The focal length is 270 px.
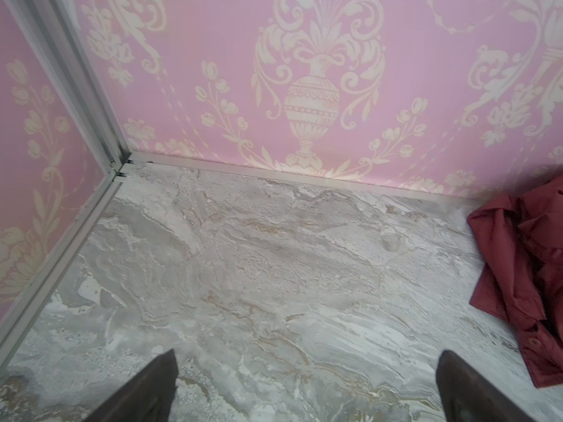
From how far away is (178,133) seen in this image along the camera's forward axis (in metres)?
0.465

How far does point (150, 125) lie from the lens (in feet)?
1.510

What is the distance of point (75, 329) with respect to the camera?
303 millimetres

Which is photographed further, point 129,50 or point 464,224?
point 464,224

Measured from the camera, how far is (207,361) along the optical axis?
0.946ft

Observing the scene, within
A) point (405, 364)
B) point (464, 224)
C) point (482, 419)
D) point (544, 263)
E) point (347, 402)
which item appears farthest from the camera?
point (464, 224)

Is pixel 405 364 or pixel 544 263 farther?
pixel 544 263

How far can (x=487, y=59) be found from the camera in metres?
0.312

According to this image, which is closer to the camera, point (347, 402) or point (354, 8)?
point (347, 402)

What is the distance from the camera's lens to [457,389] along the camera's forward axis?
7.6 centimetres

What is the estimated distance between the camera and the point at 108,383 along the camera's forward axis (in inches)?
10.83

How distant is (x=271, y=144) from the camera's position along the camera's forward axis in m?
0.453

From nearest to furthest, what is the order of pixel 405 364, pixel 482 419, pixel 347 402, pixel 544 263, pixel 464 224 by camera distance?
pixel 482 419
pixel 347 402
pixel 405 364
pixel 544 263
pixel 464 224

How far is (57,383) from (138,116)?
34.2 cm

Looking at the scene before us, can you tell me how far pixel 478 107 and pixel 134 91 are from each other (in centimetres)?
50.0

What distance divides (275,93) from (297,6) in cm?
10.4

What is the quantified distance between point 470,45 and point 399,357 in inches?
14.10

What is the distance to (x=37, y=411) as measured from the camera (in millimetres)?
261

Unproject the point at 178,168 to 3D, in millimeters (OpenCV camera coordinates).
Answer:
(-165, -65, 456)

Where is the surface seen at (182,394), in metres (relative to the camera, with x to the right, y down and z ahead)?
(-0.095, 0.168, 0.271)

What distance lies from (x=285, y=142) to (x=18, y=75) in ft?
1.073

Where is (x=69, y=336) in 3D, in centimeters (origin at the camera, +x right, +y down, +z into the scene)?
(-21.7, 12.2, 30.0)

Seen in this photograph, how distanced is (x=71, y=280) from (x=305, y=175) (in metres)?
0.351
